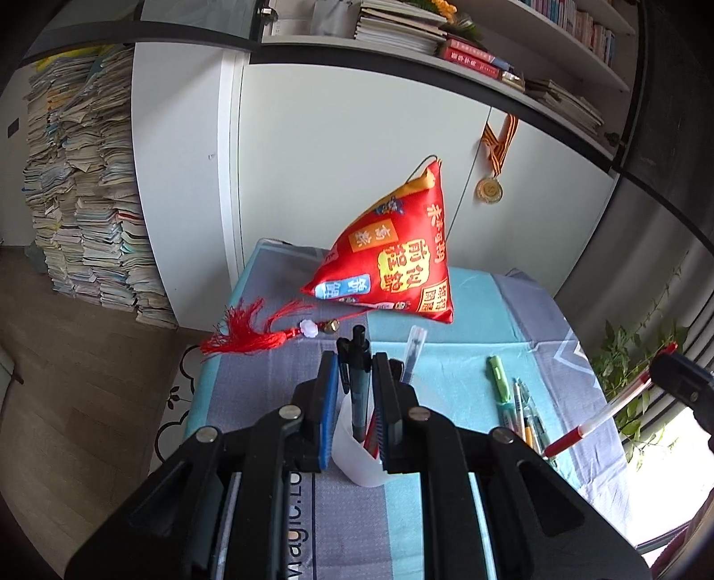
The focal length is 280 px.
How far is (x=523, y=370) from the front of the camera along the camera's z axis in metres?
0.325

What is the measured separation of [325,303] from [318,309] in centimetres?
1.6

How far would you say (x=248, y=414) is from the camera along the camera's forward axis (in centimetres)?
22.7

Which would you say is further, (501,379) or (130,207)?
(130,207)

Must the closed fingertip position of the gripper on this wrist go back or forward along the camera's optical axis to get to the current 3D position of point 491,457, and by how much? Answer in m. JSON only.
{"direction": "back", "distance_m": 0.072}

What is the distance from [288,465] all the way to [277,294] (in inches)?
12.10

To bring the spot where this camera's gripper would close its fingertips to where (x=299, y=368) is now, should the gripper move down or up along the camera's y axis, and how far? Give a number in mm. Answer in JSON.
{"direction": "down", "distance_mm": 48}

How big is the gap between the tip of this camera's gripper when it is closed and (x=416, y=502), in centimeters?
17.5

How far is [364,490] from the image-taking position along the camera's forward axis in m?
0.194

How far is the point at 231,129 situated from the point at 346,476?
62.1cm

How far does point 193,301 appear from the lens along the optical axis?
70.3 cm

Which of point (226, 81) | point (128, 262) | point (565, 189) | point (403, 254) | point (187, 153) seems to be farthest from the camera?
point (128, 262)

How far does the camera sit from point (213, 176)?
0.471 m

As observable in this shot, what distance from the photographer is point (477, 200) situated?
1.979 feet

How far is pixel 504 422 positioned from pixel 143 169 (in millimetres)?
801

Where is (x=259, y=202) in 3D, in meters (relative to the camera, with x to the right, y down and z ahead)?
(-0.230, -0.207, 0.586)

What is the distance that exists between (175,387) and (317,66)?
0.944 metres

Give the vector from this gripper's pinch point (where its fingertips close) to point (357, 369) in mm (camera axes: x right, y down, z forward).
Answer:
(0, 0, -10)

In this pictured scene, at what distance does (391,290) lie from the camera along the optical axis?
11.83 inches

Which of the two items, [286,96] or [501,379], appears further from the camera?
[286,96]

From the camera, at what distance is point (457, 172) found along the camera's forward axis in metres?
0.556

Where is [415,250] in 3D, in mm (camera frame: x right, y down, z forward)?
(61, -44, 291)

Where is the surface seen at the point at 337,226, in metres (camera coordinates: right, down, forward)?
(-0.050, -0.155, 0.643)

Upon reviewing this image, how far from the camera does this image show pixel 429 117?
47.1 cm

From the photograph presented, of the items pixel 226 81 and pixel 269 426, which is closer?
pixel 269 426

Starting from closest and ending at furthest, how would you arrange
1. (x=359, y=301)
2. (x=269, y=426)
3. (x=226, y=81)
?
(x=269, y=426) → (x=359, y=301) → (x=226, y=81)

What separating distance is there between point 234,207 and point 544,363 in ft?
2.297
